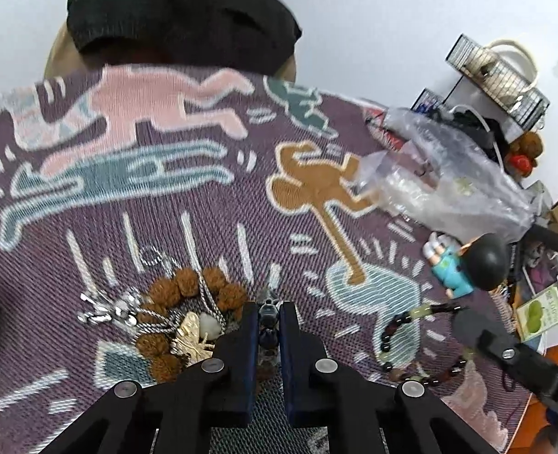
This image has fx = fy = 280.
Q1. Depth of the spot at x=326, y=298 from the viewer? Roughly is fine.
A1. 9 inches

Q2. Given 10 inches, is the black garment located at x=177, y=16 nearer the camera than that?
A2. No

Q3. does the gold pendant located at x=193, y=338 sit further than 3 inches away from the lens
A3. Yes

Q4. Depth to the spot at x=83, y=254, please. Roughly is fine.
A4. 7 inches

